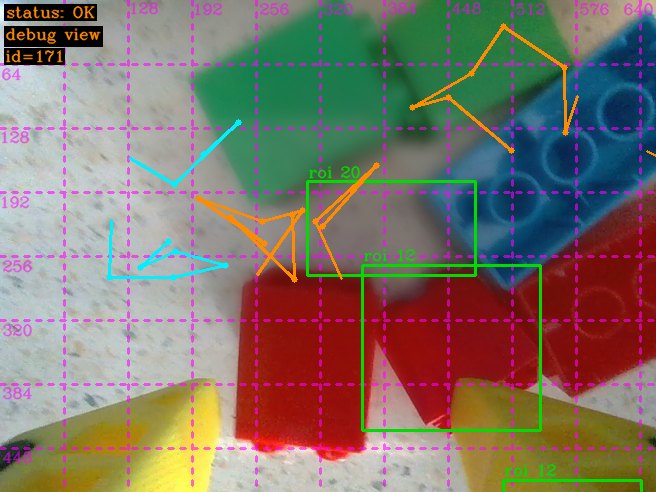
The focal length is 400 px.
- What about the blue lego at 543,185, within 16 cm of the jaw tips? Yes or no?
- yes
